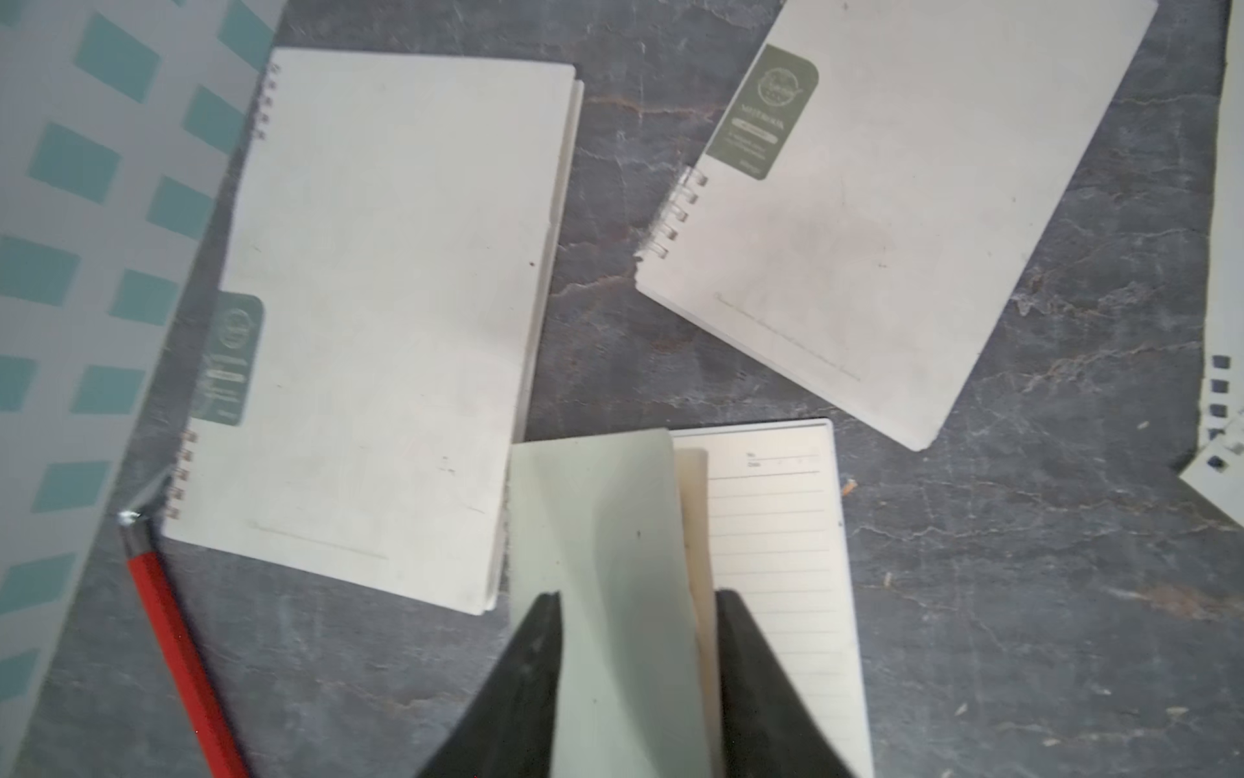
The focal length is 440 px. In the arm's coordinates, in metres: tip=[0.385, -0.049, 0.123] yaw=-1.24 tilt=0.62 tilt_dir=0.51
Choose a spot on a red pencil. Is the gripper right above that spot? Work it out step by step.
Red pencil: pixel (175, 647)
Spot straight below the gripper: (657, 527)
Gap right in the image ≈ -0.254 m
Gap up in the image ≈ -0.062 m
Image right, in the arm's axes = (cos(yaw), sin(yaw)) = (cos(-1.24), sin(-1.24)) = (0.325, -0.946)
Image up, in the arm's axes = (-sin(yaw), cos(yaw)) = (0.946, 0.325)
Move = gap right × image right + gap up × image up = -0.254 × (0.325, -0.946) + (-0.062) × (0.946, 0.325) = (-0.141, 0.220) m
Target = tip + move = (0.385, -0.049) + (-0.141, 0.220) = (0.244, 0.171) m
Distance to move = √((-0.141)² + 0.220²) = 0.261 m
Lined up (within 0.02 m)? 0.261 ≥ 0.02, so no
